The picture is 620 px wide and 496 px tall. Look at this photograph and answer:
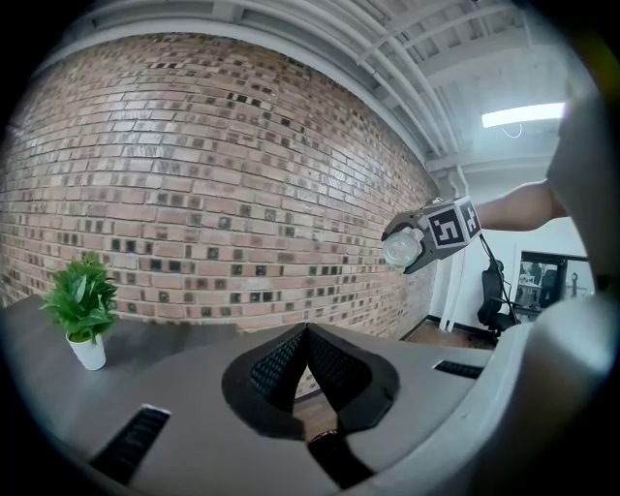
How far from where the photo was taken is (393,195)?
109.1cm

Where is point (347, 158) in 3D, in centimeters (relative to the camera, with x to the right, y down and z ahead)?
(23.6, -55.0, 79.7)

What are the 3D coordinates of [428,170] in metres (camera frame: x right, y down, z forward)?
(1.704, -1.115, 1.587)

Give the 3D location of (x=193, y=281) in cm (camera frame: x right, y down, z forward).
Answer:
(-43.0, 12.4, 45.8)

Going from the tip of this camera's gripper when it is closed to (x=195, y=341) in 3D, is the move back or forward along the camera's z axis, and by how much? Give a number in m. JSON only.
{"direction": "forward", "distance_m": 0.262}

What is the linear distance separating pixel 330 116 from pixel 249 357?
3.597ft

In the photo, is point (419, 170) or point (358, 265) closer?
point (358, 265)

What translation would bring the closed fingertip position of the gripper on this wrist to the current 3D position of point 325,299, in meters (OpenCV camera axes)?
(0.083, 0.232, 0.672)

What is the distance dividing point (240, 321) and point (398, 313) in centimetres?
149.8

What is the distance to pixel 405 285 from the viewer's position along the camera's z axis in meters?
1.33

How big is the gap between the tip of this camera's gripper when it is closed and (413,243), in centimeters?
27.1

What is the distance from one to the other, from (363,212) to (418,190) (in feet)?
3.84

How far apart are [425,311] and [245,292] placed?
2776 mm

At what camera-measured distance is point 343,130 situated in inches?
30.37

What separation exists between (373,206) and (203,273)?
1037 mm

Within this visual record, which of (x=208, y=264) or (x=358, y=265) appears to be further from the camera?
(x=358, y=265)

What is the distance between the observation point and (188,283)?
44.8 centimetres

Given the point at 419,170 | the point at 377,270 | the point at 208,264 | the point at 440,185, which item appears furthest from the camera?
the point at 440,185

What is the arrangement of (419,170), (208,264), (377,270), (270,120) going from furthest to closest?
(419,170), (377,270), (270,120), (208,264)

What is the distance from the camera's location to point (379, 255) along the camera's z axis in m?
1.02

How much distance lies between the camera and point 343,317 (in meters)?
0.87

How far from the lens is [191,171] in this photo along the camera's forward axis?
1.378 ft

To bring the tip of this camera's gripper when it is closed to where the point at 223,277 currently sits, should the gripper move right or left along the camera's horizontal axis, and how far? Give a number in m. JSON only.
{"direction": "left", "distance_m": 0.338}

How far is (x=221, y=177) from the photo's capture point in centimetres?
48.1

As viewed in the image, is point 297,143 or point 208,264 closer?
point 208,264

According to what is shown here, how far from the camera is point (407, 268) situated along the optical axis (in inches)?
11.25

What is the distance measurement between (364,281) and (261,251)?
71.5cm
